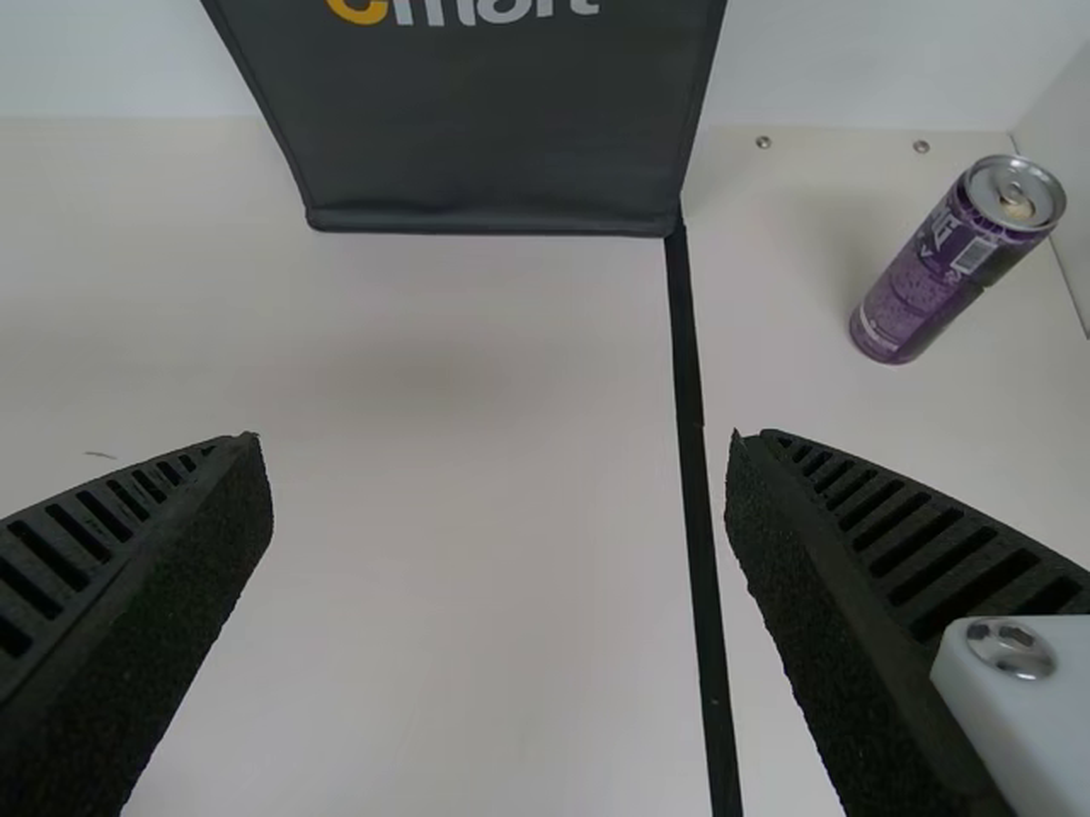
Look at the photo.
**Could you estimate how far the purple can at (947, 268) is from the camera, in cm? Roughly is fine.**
40 cm.

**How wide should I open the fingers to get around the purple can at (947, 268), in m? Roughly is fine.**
0.05 m.

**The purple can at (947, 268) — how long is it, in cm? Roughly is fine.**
16 cm.

